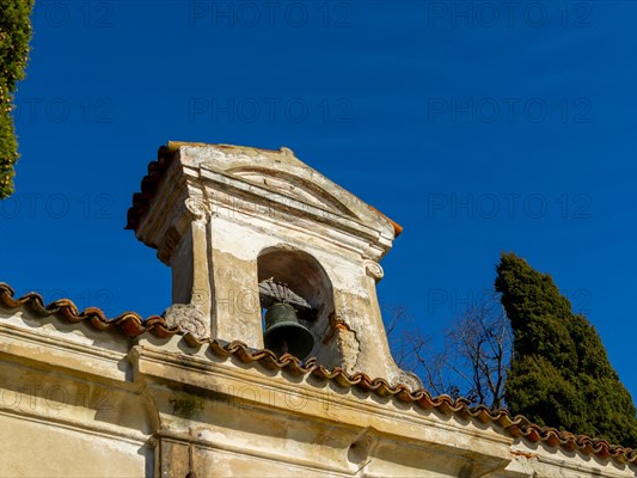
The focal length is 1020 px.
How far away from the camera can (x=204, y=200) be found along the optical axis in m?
9.44

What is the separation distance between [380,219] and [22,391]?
470 cm

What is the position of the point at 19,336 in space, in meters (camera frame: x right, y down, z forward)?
(-2.01, 0.66, 6.84)

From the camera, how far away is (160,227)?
979 cm

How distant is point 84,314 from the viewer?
713 centimetres

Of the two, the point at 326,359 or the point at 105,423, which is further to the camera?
the point at 326,359

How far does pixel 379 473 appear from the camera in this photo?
795 centimetres

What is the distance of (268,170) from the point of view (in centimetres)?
1014

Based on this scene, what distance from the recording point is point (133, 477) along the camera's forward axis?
6.95m

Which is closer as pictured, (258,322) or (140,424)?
(140,424)

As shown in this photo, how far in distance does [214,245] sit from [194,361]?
1.99 m

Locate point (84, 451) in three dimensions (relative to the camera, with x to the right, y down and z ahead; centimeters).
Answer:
(-159, 144, 688)

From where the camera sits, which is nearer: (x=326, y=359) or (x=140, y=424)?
(x=140, y=424)

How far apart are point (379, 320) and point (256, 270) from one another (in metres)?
1.32

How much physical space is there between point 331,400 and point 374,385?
42 centimetres

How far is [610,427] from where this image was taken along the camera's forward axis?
11722 mm

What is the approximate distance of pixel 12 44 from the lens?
719cm

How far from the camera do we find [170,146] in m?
9.72

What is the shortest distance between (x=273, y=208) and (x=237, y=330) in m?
1.65

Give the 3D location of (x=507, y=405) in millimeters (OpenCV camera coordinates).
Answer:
(2397, 2116, 12976)

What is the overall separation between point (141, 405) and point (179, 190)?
2.85 m
